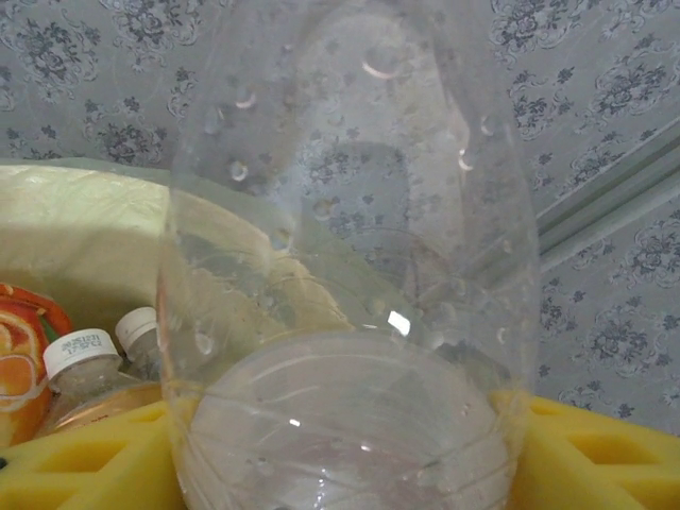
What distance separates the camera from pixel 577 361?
411 millimetres

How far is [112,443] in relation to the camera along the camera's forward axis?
70 millimetres

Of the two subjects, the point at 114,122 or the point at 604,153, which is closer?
the point at 114,122

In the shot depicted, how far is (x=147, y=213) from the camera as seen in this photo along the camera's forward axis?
218mm

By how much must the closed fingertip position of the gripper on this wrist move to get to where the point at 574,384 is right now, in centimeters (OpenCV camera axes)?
(23.0, 9.2, 31.5)

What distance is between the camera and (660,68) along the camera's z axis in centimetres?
32.1

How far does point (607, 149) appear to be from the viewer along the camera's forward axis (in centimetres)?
38.5

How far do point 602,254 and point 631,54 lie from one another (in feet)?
0.624

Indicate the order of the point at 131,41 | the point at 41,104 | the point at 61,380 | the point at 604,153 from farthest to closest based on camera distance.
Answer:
the point at 604,153
the point at 41,104
the point at 131,41
the point at 61,380

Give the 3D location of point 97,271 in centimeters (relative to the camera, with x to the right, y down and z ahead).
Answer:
(-14.2, 0.9, 23.9)

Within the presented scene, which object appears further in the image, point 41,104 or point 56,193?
point 41,104

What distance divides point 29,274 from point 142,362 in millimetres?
92

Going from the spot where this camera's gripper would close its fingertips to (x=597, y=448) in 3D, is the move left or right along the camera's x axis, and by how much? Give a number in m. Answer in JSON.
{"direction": "right", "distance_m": 0.043}

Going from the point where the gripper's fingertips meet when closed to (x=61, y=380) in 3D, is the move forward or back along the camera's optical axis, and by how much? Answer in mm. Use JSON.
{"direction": "forward", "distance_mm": 106}

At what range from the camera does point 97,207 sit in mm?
205

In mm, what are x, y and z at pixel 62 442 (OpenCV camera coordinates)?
(-47, 32, 69)

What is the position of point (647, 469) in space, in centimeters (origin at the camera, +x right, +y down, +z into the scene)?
(4.4, 3.1, 5.9)

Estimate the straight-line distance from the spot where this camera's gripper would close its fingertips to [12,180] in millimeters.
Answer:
173

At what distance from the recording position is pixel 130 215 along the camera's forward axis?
0.216m

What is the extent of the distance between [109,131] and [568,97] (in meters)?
0.394

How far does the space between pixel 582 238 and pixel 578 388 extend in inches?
6.03

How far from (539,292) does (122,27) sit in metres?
0.461

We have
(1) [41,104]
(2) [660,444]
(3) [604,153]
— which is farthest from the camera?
(3) [604,153]

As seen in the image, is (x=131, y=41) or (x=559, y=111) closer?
(x=131, y=41)

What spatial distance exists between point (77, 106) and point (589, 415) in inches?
15.94

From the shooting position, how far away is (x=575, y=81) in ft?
1.079

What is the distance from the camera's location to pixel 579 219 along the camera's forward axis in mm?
427
